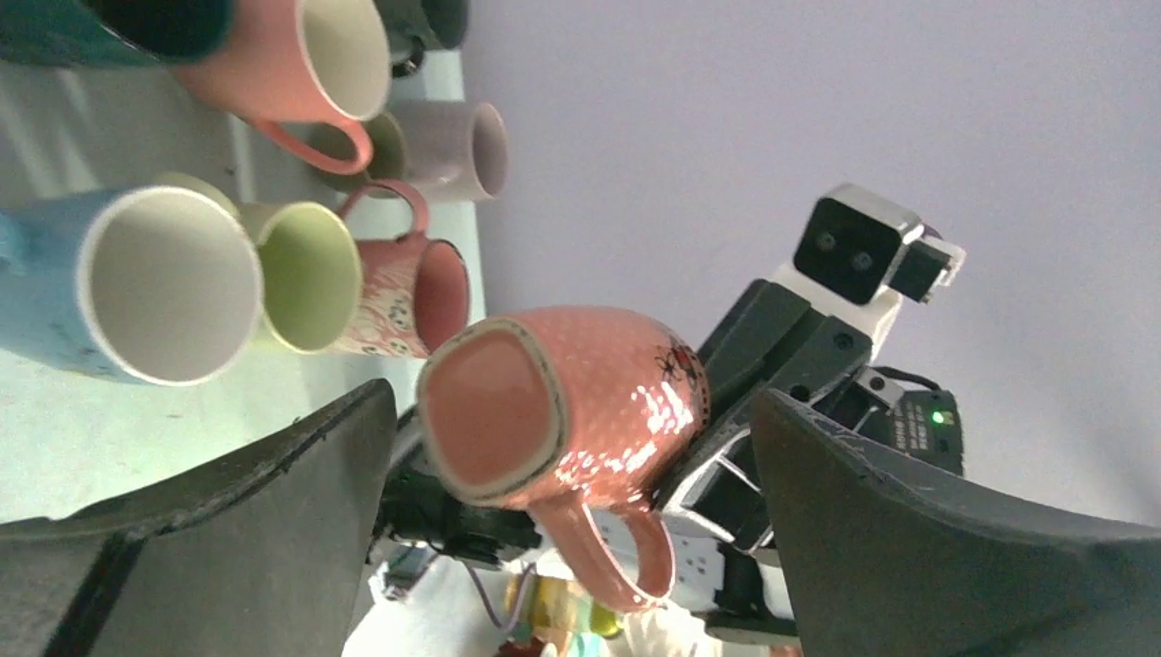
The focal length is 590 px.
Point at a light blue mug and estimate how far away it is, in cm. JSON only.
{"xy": [130, 270], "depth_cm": 27.1}
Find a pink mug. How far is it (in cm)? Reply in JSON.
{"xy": [562, 393], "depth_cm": 13.7}
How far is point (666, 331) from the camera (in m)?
0.20
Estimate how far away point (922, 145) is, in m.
0.64
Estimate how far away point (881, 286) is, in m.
0.26
